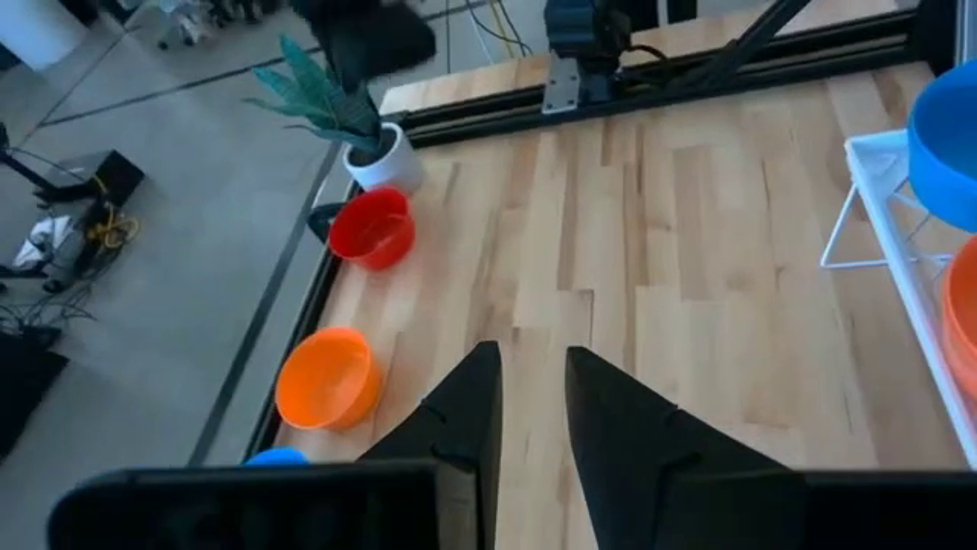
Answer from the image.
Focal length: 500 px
Operator question: how far should I jog the arm left/right and up/down to center on the blue bowl seen at x=944, y=109? right: 26.9 cm and up: 5.1 cm
Looking down the gripper's axis, how far ahead of the tips is the blue bowl seen at x=944, y=109? ~22.6 cm
